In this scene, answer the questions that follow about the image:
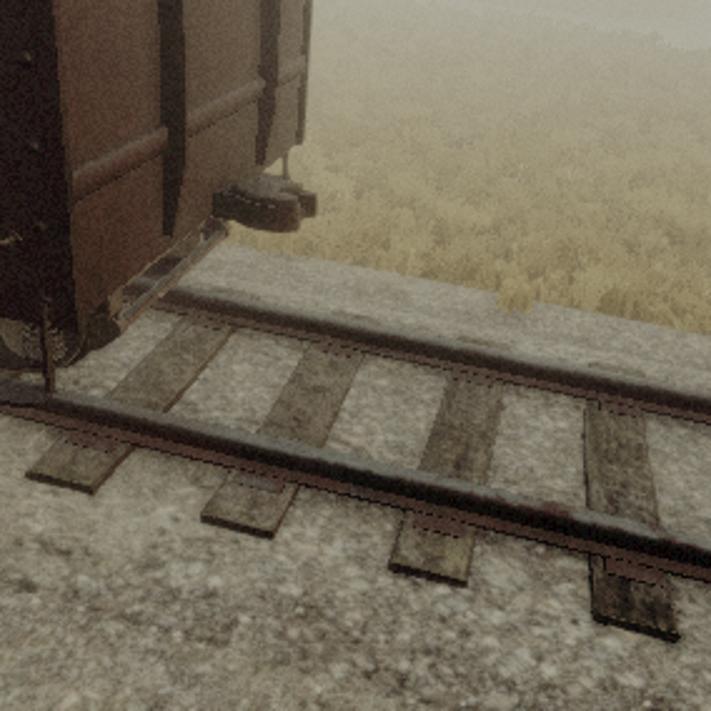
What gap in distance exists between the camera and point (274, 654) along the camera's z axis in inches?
145

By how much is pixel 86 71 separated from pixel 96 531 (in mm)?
2212

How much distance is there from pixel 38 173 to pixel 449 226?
21.2 ft

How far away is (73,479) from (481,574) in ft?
7.12

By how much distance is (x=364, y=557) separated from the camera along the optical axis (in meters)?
4.06

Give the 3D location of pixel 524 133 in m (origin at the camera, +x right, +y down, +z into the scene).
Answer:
(2.74, -3.59, 12.72)

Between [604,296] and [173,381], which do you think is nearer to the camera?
[173,381]

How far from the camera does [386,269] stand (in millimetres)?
8056

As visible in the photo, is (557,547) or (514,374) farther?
(514,374)

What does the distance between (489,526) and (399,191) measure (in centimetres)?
640

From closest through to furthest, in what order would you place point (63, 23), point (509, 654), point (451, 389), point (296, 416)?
point (63, 23), point (509, 654), point (296, 416), point (451, 389)

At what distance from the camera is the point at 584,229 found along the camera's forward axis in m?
8.85

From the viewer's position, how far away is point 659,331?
6.93 m

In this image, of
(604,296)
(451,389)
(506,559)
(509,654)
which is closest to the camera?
(509,654)

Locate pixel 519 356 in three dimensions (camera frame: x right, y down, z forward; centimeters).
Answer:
(114, 0, 550)

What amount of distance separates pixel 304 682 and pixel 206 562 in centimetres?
76

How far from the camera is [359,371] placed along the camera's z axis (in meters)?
5.59

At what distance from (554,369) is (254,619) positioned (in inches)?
107

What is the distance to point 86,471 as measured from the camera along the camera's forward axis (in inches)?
171

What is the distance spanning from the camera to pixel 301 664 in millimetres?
3652

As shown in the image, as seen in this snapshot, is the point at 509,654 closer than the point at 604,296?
Yes

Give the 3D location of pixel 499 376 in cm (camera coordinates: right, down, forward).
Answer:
(100, 14, 555)

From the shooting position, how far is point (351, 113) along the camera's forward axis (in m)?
12.8
